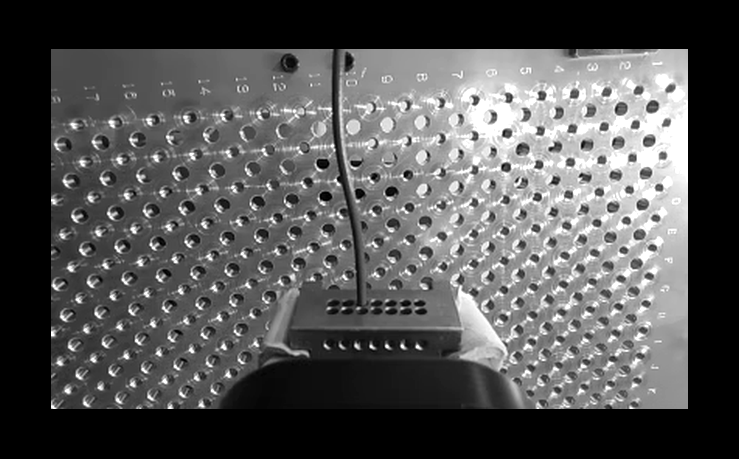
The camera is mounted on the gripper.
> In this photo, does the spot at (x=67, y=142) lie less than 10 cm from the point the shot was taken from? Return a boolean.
False
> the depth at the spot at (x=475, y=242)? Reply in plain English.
Depth: 29.6 cm.
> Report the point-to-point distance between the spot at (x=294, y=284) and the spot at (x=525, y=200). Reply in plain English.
15.3 cm
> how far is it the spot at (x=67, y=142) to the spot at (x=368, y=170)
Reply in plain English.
16.7 cm or so.
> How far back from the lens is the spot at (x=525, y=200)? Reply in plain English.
The camera is 29.2 cm from the spot at (x=525, y=200).
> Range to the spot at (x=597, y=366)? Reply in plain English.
Approximately 32.7 cm.
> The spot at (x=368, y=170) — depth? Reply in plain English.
About 27.8 cm from the camera.
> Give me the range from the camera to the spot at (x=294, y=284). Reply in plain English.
Looks like 29.1 cm.
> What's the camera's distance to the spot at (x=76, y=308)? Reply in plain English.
Roughly 28.2 cm from the viewpoint.
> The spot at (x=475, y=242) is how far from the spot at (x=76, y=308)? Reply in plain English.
It comes to 24.8 cm.
